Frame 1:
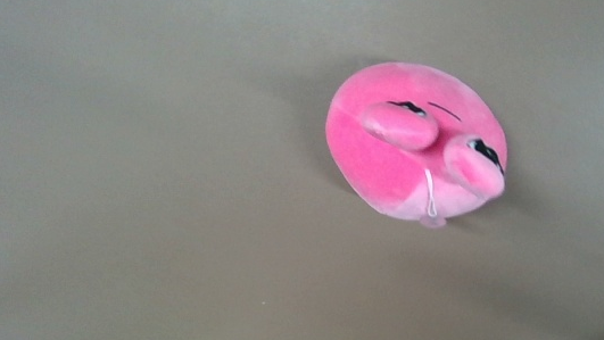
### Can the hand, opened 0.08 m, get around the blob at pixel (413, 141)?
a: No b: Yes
a

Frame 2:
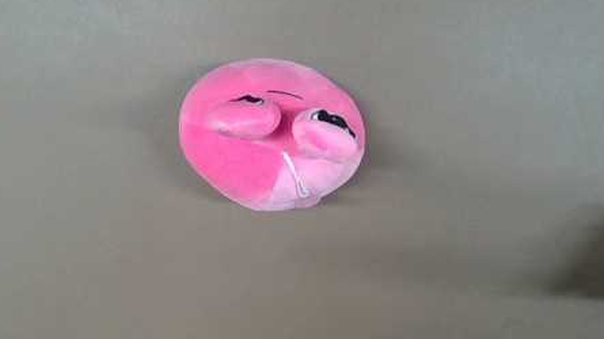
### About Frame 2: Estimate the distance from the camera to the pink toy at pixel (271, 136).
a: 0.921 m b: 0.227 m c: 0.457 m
c

